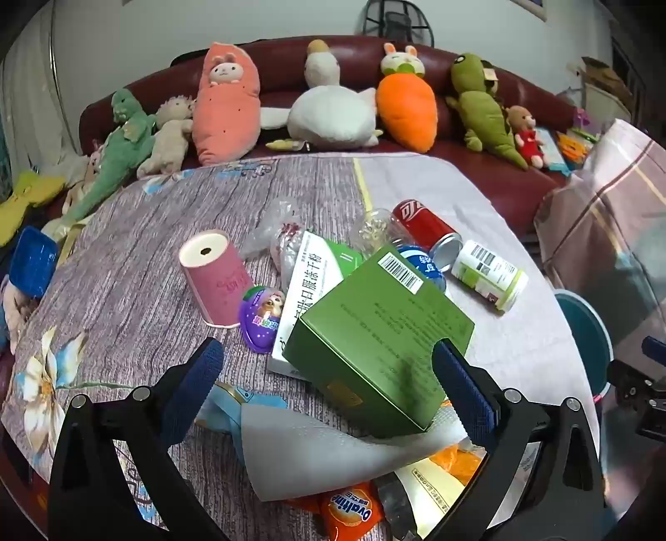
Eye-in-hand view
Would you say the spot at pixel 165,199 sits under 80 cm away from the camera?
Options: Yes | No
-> Yes
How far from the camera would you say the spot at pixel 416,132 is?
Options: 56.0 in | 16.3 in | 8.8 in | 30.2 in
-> 30.2 in
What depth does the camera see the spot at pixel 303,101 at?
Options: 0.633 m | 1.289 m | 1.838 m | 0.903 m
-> 0.633 m
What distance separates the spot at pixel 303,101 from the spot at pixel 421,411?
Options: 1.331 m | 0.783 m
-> 0.783 m
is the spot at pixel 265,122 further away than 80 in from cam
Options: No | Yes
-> No
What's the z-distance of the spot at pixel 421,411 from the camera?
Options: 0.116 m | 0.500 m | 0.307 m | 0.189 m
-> 0.116 m
